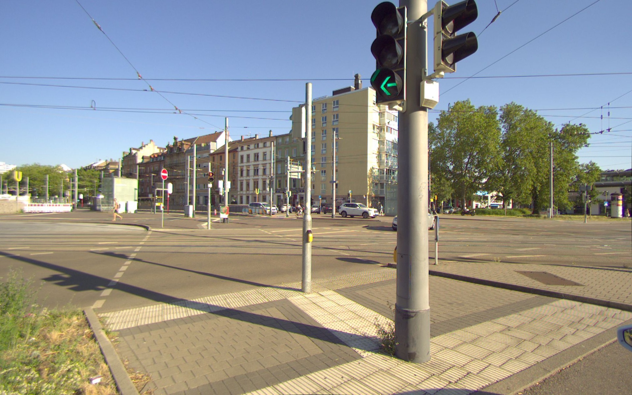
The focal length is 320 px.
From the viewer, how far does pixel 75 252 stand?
30.1 feet

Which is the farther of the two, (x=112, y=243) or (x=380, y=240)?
(x=380, y=240)

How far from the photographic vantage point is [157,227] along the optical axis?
55.9 feet

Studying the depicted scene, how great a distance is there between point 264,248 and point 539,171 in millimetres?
59035

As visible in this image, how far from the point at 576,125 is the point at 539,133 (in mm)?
9120

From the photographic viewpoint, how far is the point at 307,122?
5649mm

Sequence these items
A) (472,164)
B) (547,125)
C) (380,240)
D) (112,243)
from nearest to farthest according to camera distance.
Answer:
(112,243) < (380,240) < (472,164) < (547,125)

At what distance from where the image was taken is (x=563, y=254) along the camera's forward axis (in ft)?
32.2

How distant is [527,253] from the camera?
10.00 meters

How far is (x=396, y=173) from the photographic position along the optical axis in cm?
310

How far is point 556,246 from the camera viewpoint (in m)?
11.8

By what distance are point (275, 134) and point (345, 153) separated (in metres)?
20.3

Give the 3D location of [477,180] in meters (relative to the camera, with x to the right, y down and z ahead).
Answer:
(29.70, -3.47, 60.62)

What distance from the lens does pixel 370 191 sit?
62719 millimetres

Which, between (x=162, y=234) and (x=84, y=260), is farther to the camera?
(x=162, y=234)

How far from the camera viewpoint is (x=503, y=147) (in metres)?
60.5

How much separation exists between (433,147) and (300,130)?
66.8 meters

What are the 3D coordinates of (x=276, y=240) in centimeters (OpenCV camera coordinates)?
(-165, 152, 1268)

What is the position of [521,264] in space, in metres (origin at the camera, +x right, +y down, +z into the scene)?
(4.66, 1.42, 7.44)

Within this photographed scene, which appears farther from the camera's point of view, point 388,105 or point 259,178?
point 259,178

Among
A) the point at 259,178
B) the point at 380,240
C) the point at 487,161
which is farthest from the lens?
the point at 259,178

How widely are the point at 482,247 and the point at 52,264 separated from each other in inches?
489

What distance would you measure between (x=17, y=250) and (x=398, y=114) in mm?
11611
